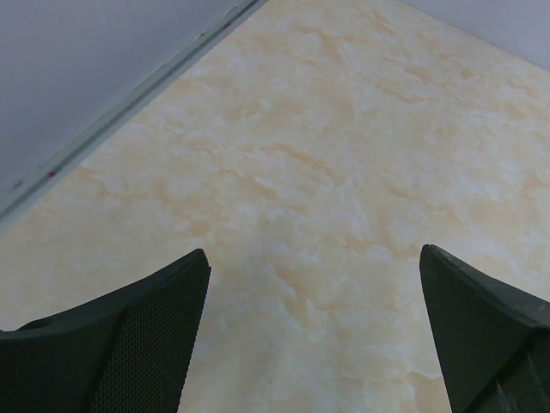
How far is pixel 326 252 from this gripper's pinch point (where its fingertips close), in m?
0.153

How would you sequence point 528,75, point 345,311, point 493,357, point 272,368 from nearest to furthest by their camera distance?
1. point 493,357
2. point 272,368
3. point 345,311
4. point 528,75

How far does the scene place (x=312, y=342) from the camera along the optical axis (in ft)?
0.859

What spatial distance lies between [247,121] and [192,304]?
0.257m

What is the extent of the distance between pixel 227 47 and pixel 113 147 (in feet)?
0.556

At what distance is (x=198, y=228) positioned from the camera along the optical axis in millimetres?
300

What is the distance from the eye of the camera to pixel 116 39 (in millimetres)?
365

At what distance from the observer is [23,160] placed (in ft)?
1.114

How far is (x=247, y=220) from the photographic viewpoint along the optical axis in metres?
0.307

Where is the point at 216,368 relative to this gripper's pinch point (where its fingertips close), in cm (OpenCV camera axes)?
(-5.4, 8.8, 10.1)

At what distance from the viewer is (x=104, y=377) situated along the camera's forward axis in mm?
79

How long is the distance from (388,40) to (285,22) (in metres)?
0.129

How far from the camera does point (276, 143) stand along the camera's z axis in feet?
1.148

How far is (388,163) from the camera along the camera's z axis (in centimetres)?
35.0

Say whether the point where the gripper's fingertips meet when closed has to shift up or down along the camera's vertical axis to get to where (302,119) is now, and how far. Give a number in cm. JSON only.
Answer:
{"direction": "up", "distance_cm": 10.6}

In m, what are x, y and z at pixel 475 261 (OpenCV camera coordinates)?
(0.174, 0.048, 0.305)

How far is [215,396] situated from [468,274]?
0.193 meters

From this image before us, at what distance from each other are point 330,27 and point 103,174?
12.36 inches

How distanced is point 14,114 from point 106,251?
5.43 inches

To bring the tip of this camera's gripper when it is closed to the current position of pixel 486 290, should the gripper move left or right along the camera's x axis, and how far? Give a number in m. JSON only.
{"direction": "right", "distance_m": 0.040}

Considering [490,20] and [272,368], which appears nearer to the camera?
[272,368]

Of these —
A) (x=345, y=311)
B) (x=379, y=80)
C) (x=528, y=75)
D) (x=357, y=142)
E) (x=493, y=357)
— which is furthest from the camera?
(x=528, y=75)

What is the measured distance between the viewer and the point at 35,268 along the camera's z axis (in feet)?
0.901

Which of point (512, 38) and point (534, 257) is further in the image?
point (512, 38)

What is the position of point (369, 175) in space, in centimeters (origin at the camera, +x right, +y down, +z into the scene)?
(8.8, -2.9, 34.0)

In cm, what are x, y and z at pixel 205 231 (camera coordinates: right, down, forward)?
(-5.3, 2.0, 29.9)
